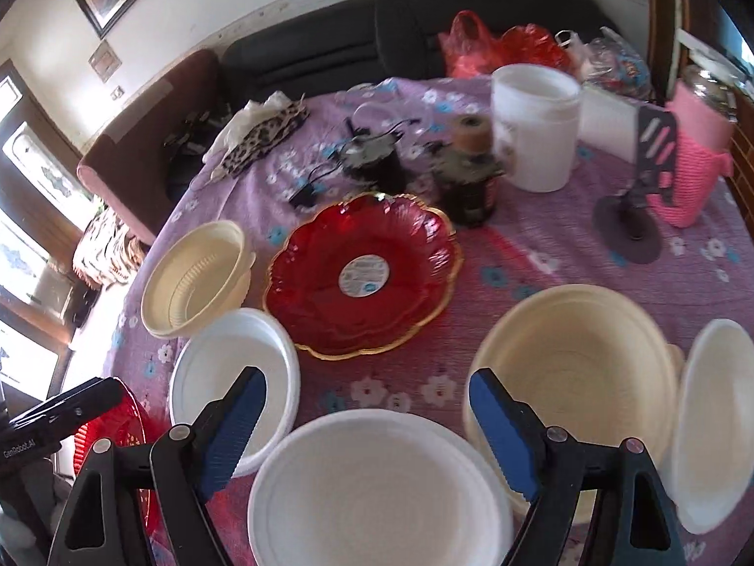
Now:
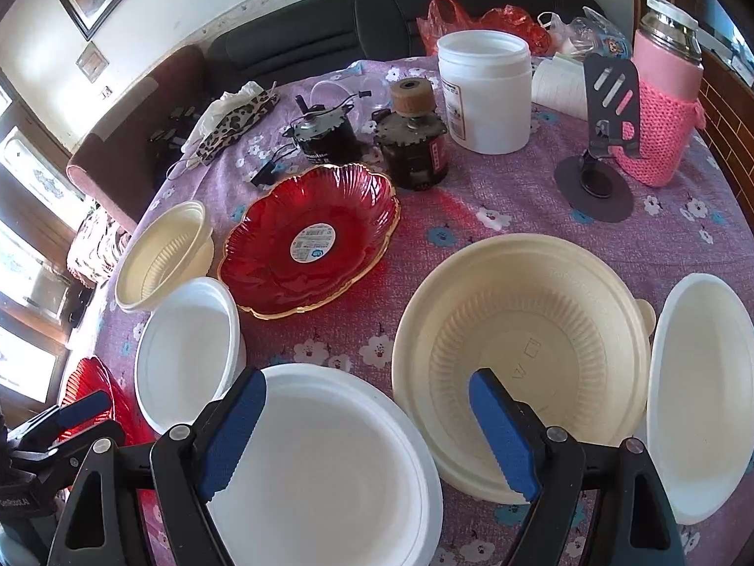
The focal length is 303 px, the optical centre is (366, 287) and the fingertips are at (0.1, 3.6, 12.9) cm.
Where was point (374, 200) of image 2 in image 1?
[430, 237]
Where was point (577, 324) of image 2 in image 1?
[617, 366]
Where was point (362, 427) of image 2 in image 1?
[421, 460]
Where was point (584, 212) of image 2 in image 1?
[621, 254]
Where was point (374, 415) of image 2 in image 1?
[433, 447]
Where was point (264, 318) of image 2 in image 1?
[325, 358]
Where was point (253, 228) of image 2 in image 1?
[299, 256]
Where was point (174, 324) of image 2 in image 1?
[212, 353]
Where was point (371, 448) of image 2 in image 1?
[429, 479]
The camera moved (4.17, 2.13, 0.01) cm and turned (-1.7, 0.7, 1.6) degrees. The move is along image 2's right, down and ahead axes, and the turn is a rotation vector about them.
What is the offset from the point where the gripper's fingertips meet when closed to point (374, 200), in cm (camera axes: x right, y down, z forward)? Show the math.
In image 1: (430, 237)
Lens distortion: small
Without the rotation = (430, 237) rotated by (1.7, -0.7, -1.6) degrees = (425, 226)
Disparity in x = 425 - 374 = 51 px
Pixels from centre = 425 - 366 = 59 px
Depth = (focal length * move right - pixels from centre * move ahead) / disparity = (303 * 4.17 - 59 * 0.01) / 51 = (1263.51 - 0.59) / 51 = 1262.92 / 51 = 24.8 cm
Right of the camera ≈ 0.7 cm
Down from the camera ≈ -7.3 cm
From the fingertips = (right, down, depth) - fingertips = (0.7, -7.3, 24.8) - (0.1, 3.6, 12.9) = (0.6, -10.9, 11.9) cm
Between the fingers? no
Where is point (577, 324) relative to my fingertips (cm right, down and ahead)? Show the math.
In image 1: (617, 366)
Lens distortion: too large to triangulate
Depth ≈ 16.0 cm
Right of the camera ≈ 13.6 cm
Down from the camera ≈ 2.4 cm
From the fingertips = (right, down, depth) - fingertips = (13.6, 2.4, 16.0) - (0.1, 3.6, 12.9) = (13.5, -1.2, 3.1) cm
Between the fingers? no
